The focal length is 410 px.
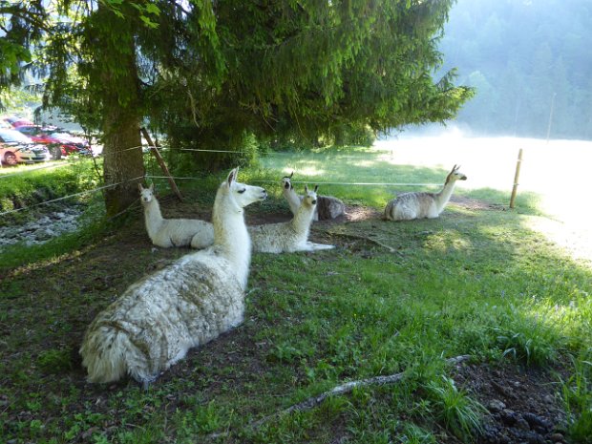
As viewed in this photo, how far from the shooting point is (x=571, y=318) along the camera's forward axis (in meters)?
3.94

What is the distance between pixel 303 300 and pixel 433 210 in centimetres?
627

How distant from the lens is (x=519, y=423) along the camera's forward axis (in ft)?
8.71

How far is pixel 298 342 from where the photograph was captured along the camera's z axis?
12.0ft

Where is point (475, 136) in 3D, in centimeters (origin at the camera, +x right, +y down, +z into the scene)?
(1565, -747, 3562)

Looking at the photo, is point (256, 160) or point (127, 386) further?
point (256, 160)

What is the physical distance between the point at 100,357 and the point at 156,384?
47 cm

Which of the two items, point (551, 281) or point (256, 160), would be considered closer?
point (551, 281)

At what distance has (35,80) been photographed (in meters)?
8.21

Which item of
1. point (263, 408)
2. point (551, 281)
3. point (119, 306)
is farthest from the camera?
point (551, 281)

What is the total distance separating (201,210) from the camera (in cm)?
913

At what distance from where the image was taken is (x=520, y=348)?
11.1 feet

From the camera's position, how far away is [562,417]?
274cm

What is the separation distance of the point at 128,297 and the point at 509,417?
9.83 feet

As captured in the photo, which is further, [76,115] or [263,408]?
[76,115]

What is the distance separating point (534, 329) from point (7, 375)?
4.33m

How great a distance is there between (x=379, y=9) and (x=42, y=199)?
37.6ft

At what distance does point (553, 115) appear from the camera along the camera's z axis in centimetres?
3281

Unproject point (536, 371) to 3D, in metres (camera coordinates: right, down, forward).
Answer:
(1.90, 1.19, 3.24)

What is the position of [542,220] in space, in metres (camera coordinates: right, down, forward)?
(5.75, -0.04, 9.55)

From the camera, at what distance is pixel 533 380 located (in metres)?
3.14

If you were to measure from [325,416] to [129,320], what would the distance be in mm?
1693

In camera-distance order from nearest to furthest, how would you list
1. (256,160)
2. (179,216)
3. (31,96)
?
(179,216), (31,96), (256,160)
